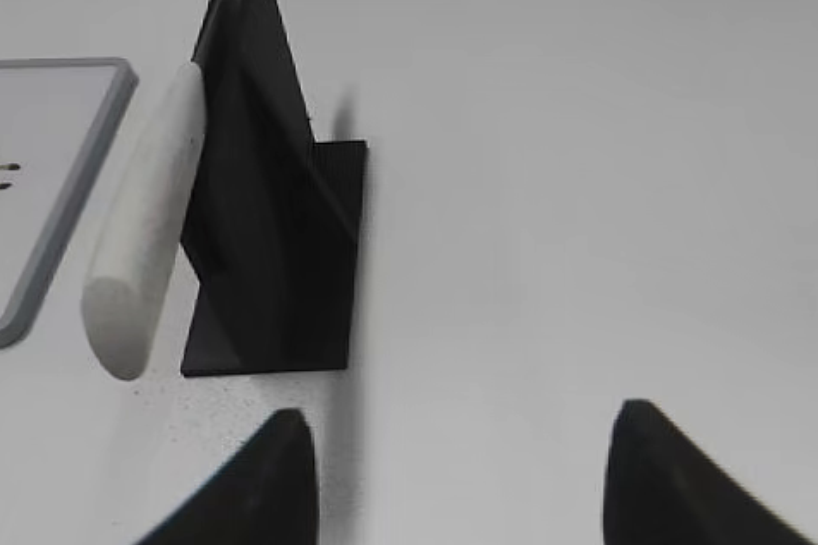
A puck slides from the black stand located at (275,198) horizontally toward the right border of the image. Will it go over the image's central vertical line?
A: no
B: yes
B: yes
Before grasping, the arm should get the black stand located at (275,198) into the image centre. Should the camera yaw right or left?
A: left
B: right
A: left
